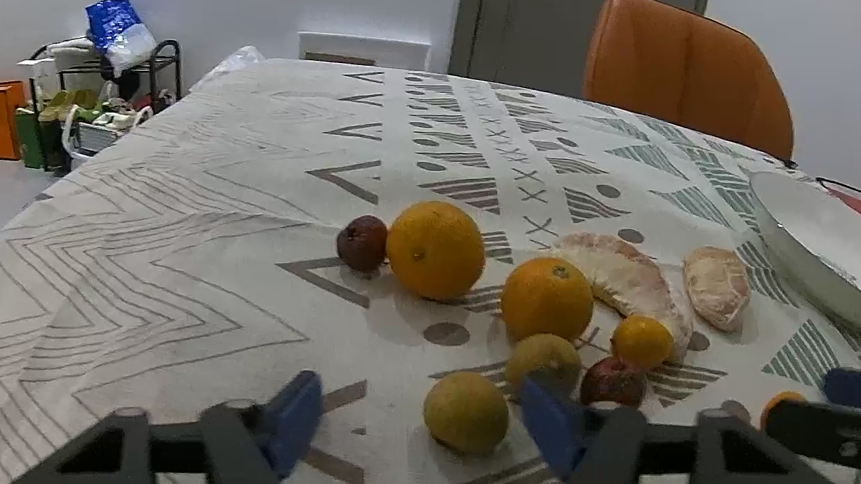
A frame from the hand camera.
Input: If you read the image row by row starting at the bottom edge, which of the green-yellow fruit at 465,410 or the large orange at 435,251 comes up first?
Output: the green-yellow fruit
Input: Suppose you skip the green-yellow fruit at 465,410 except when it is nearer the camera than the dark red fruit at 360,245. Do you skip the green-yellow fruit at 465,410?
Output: no
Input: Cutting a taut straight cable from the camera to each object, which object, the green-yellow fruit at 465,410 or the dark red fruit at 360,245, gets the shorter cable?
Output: the green-yellow fruit
